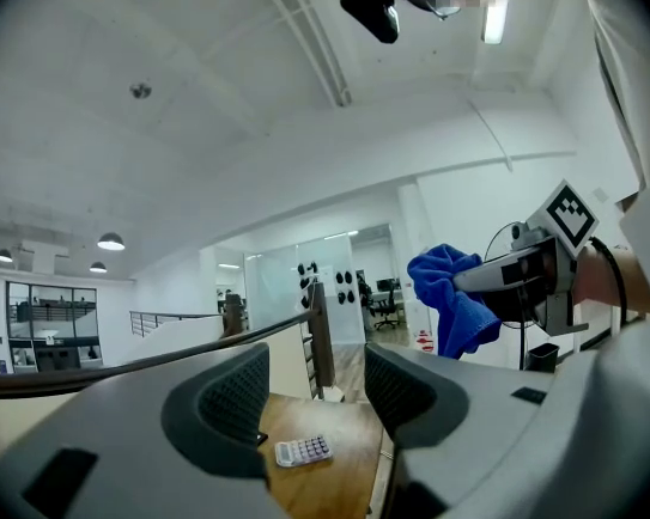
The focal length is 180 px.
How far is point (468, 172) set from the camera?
56.13 inches

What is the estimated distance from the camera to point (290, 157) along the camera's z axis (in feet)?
6.83

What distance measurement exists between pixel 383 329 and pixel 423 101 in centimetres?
436.8

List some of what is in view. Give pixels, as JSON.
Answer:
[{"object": "calculator", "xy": [303, 452]}]

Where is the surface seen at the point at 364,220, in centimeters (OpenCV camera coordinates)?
(80.2, -78.7, 357.8)

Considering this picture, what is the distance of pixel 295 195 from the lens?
200.1 cm

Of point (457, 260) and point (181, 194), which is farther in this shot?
point (181, 194)

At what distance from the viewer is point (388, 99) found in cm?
172.1

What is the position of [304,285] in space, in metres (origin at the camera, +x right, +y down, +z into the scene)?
(-0.448, 0.573, 3.959)

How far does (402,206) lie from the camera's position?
2985mm

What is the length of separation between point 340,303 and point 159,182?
4.35 meters

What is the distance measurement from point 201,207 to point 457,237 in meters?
3.55

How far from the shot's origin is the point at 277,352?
991mm

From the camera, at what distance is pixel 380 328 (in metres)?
4.16

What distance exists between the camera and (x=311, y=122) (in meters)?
2.03

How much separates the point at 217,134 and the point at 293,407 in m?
3.23

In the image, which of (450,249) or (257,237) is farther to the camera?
(257,237)

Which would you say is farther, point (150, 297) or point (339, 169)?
point (150, 297)
